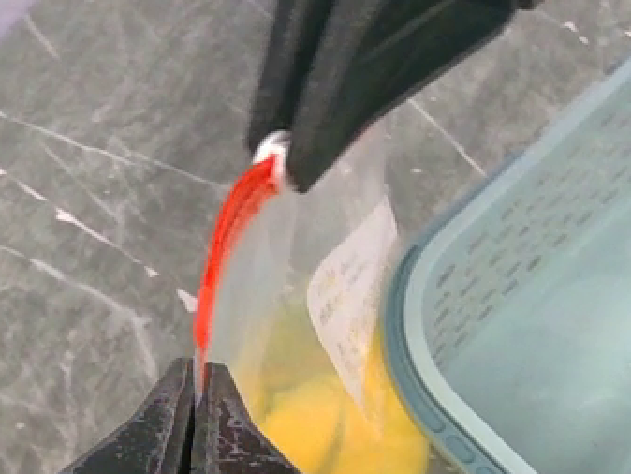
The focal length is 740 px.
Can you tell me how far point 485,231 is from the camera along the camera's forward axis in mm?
332

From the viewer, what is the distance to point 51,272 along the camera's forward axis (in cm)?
50.0

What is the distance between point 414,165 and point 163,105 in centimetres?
19.4

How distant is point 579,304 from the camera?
0.47 metres

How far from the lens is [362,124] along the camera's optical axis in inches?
8.24

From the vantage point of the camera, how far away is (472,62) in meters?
0.56

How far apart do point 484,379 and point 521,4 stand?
0.28m

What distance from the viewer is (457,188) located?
514 mm

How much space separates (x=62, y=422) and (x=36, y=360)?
0.05 meters

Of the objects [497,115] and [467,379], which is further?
[497,115]

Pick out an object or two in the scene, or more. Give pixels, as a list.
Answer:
- red zipper [231,233]

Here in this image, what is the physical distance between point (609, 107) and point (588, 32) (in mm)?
246

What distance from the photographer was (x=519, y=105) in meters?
0.54

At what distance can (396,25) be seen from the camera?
194mm

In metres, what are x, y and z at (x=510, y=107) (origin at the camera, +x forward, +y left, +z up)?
(0.540, -0.135, 0.090)

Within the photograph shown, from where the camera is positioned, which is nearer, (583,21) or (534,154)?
(534,154)

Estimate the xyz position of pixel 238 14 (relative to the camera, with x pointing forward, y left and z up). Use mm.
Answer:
(596, 62, 177)

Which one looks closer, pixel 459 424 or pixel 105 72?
pixel 459 424
